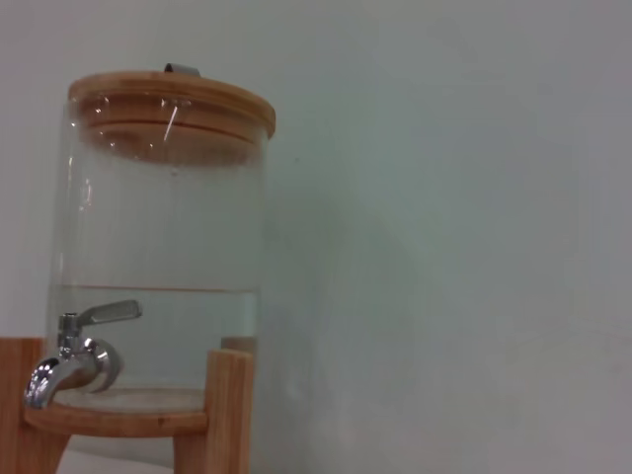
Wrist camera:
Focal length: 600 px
From where the camera stands, is the wooden lid at (170, 90) or the surface at (541, 226) closer?
wooden lid at (170, 90)
distance camera the faucet at (72, 357)
I need it in millimetres.
355
What is the depth value of the surface at (460, 68)? I need it in millimetres.
522
Depth reading at the surface at (515, 95)? I need it in millimetres.
502
